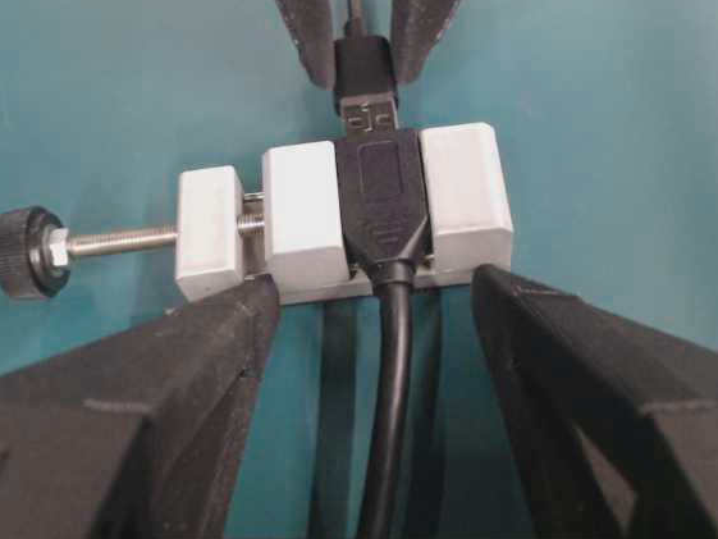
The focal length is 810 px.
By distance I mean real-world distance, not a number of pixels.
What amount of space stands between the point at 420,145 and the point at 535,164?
0.89 inches

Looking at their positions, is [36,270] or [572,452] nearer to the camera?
[572,452]

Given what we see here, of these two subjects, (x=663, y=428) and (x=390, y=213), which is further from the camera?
(x=390, y=213)

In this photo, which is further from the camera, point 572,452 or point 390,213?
point 390,213

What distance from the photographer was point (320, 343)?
147mm

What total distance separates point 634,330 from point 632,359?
0.040 ft

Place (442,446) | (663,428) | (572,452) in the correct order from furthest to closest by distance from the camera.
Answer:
(442,446) → (572,452) → (663,428)

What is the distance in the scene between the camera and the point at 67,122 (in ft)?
0.573

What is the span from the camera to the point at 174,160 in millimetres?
167

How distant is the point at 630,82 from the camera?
164 millimetres

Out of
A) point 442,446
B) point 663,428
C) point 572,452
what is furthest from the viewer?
point 442,446

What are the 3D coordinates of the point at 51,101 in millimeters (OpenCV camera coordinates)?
(-68, -37, 178)

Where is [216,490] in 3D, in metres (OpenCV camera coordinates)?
(-0.021, 0.033, 0.120)

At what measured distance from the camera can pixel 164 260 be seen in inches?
6.21

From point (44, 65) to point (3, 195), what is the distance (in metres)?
0.034

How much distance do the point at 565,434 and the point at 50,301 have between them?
10.0 cm

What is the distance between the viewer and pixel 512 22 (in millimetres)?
173

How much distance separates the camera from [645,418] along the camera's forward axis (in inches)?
3.03

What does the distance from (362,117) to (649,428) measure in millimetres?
94

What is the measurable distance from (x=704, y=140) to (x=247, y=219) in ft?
0.292

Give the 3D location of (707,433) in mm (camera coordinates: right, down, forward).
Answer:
(31, 15, 73)

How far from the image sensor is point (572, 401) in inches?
3.91

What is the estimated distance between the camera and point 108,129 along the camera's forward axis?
0.566 ft
